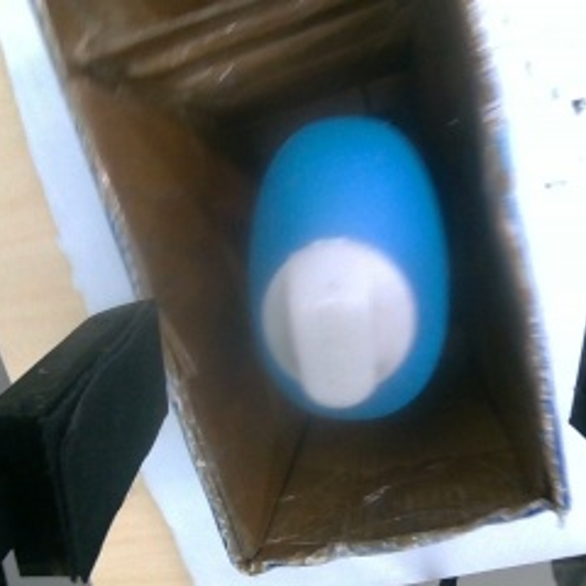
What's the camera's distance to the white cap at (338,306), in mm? I'd estimate 106 millimetres.
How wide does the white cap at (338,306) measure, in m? 0.032 metres wide.
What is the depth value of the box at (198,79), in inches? Its depth is about 7.5 inches.
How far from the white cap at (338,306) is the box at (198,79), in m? About 0.125 metres, straight-line.
